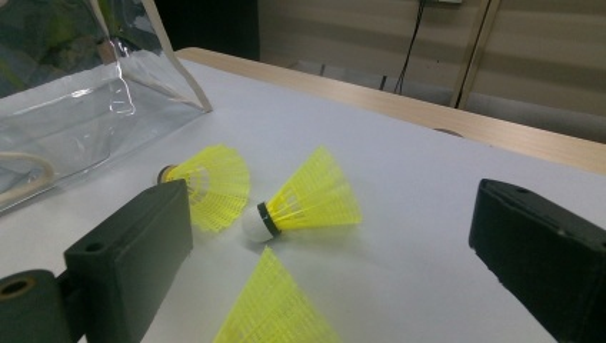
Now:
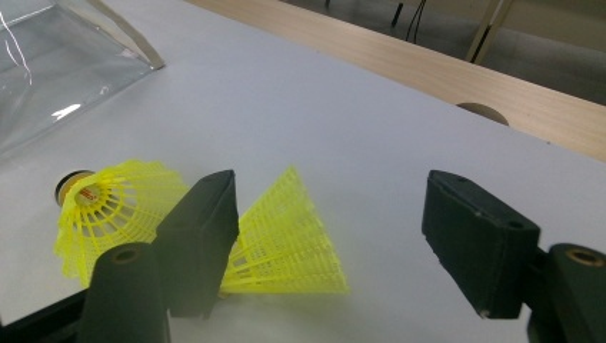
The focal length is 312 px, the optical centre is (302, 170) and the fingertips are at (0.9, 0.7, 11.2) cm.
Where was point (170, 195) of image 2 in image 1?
[236, 175]
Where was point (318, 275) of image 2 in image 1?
[342, 213]
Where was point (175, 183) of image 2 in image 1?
[240, 166]
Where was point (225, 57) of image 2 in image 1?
[256, 104]
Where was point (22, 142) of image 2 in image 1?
[119, 157]
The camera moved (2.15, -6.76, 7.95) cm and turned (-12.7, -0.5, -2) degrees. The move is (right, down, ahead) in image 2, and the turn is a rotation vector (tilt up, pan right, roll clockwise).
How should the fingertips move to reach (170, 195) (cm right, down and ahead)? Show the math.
Match in image 1: (236, 175)
Lens distortion: small
Corrected for the turn = (236, 175) rotated by (12.7, 0.5, 2) degrees = (239, 103)
Disparity in y = 103 - 195 = -92 px
Pixels from centre = 103 - 170 = -67 px
Depth = (focal length · move down - pixels from centre · move ahead) / disparity = (312 · (-6.76) - (-67) · 7.95) / (-92) = (-2109.12 - (-532.65)) / (-92) = -1576.47 / (-92) = 17.1 cm
Right of the camera = (x - centre x) · depth / focal length = (170 - 302) · 17.1 / 312 = -7.2 cm
Down from the camera = (y - centre y) · depth / focal length = (195 - 170) · 17.1 / 312 = 1.4 cm
Offset = (right, down, depth) - fingertips = (-7.2, 1.4, 17.1) - (0.9, 0.7, 11.2) = (-8.1, 0.7, 5.9) cm
Between the fingers? no
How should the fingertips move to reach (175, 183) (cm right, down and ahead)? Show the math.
Match in image 1: (240, 166)
Lens distortion: small
Corrected for the turn = (240, 166) rotated by (12.7, 0.5, 2) degrees = (243, 93)
Disparity in y = 93 - 183 = -90 px
Pixels from centre = 93 - 170 = -77 px
Depth = (focal length · move down - pixels from centre · move ahead) / disparity = (312 · (-6.76) - (-77) · 7.95) / (-90) = (-2109.12 - (-612.15)) / (-90) = -1496.97 / (-90) = 16.6 cm
Right of the camera = (x - centre x) · depth / focal length = (175 - 302) · 16.6 / 312 = -6.8 cm
Down from the camera = (y - centre y) · depth / focal length = (183 - 170) · 16.6 / 312 = 0.7 cm
Offset = (right, down, depth) - fingertips = (-6.8, 0.7, 16.6) - (0.9, 0.7, 11.2) = (-7.7, 0.0, 5.4) cm
Between the fingers? no
